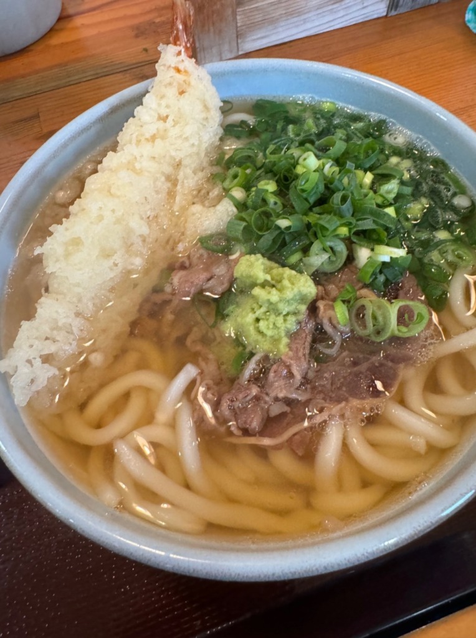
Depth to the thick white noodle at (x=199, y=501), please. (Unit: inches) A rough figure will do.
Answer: 10 in.
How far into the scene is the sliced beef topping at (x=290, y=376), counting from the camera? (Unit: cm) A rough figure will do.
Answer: 27 cm.
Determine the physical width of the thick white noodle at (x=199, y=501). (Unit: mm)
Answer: 7 mm.
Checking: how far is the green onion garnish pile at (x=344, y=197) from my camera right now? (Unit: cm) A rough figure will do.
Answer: 29 cm.
